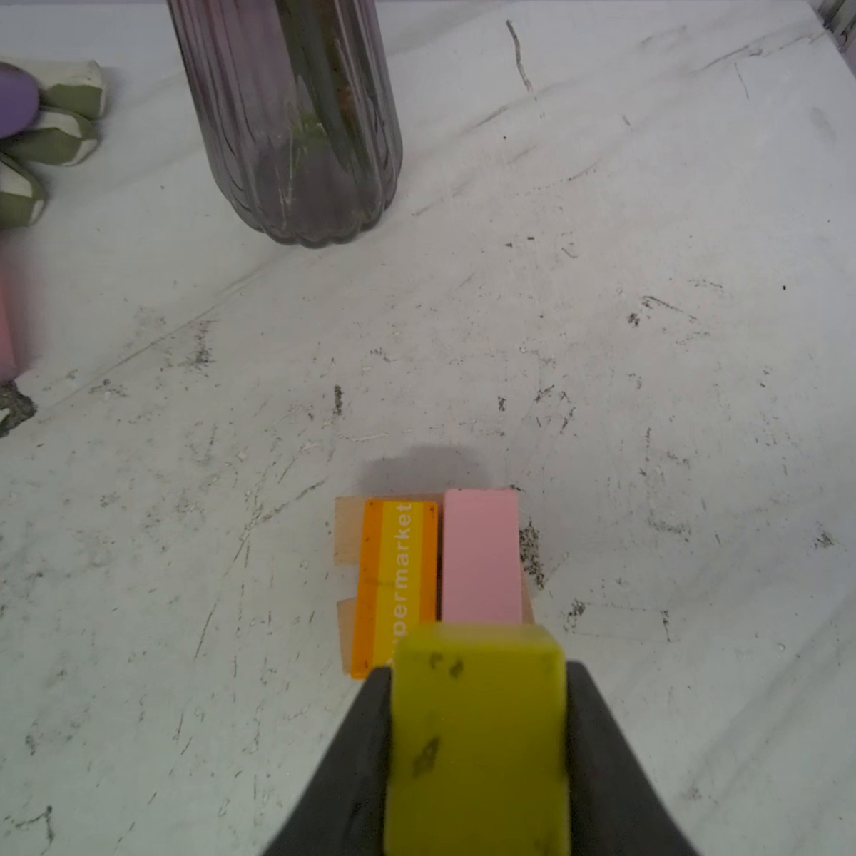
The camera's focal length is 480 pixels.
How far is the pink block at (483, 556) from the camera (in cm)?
18.1
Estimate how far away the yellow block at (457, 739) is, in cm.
7.8
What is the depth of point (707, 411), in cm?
26.6
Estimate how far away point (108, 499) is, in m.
0.216
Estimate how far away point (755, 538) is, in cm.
24.4
